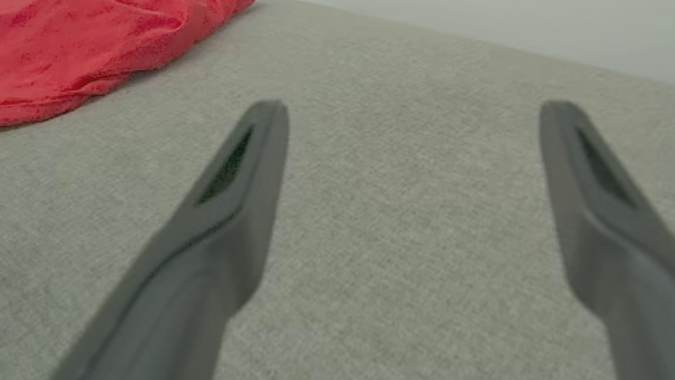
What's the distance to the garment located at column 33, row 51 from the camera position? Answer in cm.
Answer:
around 44.1 cm
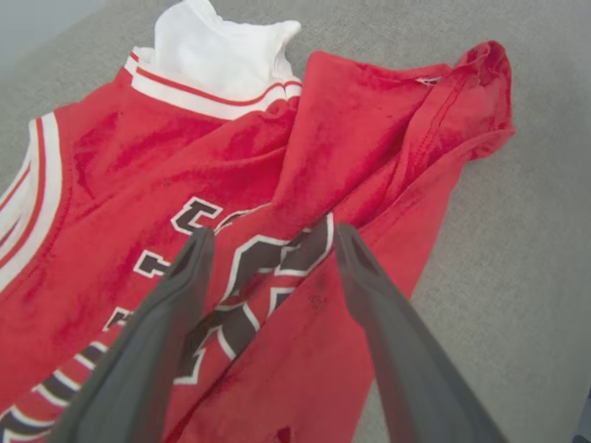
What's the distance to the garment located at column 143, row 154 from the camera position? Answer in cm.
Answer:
around 18.6 cm
